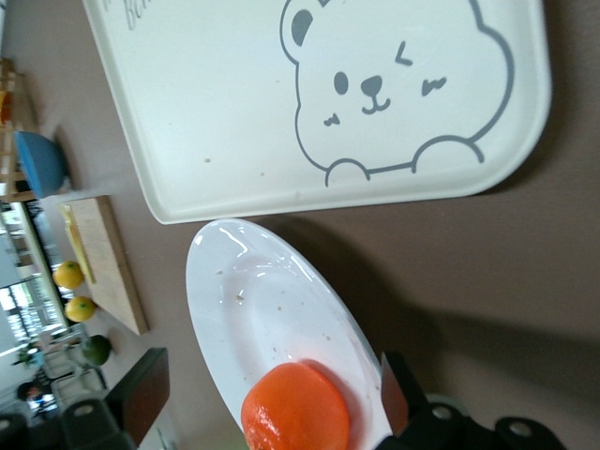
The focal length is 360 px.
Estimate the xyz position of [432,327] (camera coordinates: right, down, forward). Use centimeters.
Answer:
(6.7, 5.2, 18.6)

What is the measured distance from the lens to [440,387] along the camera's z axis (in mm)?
193

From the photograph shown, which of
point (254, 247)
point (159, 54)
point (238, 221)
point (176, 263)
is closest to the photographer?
point (238, 221)

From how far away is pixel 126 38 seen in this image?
1.112ft

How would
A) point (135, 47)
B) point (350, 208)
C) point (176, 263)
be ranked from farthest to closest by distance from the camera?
point (176, 263) → point (135, 47) → point (350, 208)

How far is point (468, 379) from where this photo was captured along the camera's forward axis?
0.179m

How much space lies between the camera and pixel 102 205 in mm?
558

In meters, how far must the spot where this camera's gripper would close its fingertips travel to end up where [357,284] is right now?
0.073

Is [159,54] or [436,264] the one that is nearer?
[436,264]

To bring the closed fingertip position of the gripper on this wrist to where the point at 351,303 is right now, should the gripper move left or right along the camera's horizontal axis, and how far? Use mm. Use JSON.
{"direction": "right", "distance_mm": 41}

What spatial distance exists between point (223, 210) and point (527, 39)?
233mm

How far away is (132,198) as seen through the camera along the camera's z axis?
0.470 meters

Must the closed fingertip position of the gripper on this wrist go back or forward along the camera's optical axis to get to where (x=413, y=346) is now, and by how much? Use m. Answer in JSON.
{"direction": "forward", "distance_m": 0.035}

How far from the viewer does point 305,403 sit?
0.229 m

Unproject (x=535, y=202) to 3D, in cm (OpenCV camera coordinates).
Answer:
(8.7, -0.9, 13.4)

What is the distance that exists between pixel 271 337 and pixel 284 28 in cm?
22.5

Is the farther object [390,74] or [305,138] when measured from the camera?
[305,138]

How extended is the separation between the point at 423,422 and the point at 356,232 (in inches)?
4.59

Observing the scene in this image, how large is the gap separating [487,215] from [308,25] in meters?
0.126

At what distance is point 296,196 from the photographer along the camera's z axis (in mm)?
229

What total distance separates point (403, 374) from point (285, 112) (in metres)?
0.155

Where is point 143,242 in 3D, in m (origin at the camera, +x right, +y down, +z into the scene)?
(-0.215, 0.022, 0.490)

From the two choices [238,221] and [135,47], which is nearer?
[238,221]

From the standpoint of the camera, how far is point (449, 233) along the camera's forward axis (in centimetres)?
16.4

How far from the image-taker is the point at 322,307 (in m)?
0.237

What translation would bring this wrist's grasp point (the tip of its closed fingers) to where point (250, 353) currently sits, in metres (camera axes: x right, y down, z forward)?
(-0.035, 0.054, 0.159)

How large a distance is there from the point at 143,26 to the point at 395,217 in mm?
276
